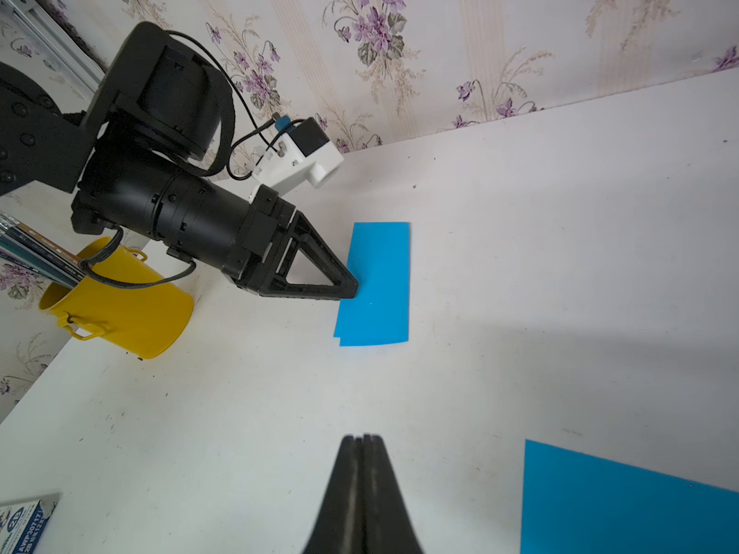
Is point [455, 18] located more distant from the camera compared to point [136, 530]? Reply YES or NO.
YES.
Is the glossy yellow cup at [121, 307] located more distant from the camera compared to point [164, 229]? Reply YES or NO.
YES.
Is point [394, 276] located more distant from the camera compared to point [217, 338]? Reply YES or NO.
NO.
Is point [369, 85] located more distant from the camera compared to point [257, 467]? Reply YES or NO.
YES.
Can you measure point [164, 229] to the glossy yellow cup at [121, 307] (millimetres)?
About 184 millimetres.
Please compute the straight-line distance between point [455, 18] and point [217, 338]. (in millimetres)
About 413 millimetres.
